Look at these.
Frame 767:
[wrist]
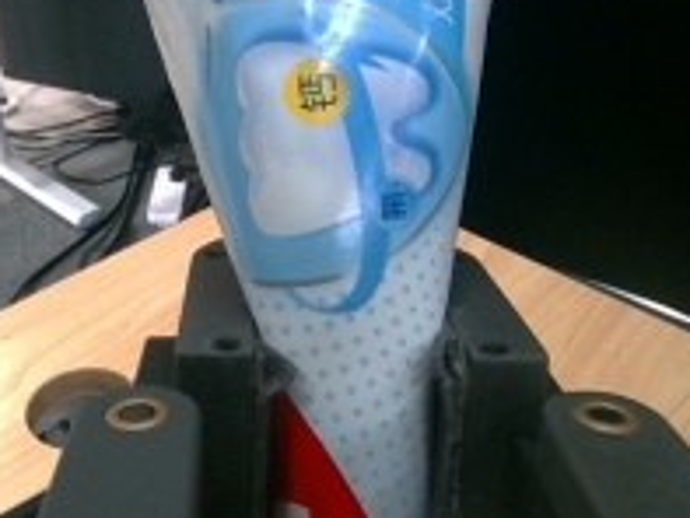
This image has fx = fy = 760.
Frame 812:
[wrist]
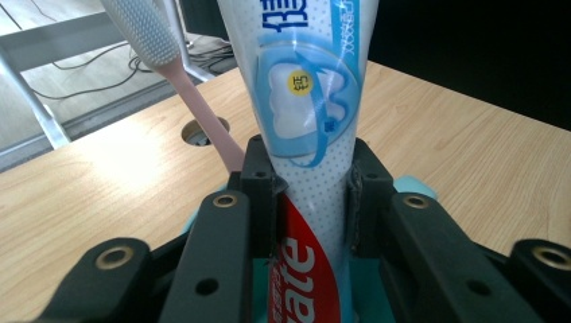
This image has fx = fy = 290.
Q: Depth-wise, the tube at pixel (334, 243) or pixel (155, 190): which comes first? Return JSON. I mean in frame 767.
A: {"value": "tube at pixel (334, 243)"}
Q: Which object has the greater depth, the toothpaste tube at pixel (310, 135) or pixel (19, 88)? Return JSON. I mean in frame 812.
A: {"value": "pixel (19, 88)"}
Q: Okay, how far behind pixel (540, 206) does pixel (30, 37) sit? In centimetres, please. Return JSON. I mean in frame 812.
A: {"value_cm": 91.5}
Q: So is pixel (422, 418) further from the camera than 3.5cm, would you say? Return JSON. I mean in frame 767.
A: {"value": true}
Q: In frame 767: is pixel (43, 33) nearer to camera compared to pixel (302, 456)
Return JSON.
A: {"value": false}
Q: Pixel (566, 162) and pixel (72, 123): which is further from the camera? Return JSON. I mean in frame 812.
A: {"value": "pixel (72, 123)"}
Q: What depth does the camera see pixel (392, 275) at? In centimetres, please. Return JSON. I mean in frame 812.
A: {"value_cm": 7.1}
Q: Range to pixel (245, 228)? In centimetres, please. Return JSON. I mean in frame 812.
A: {"value_cm": 6.6}
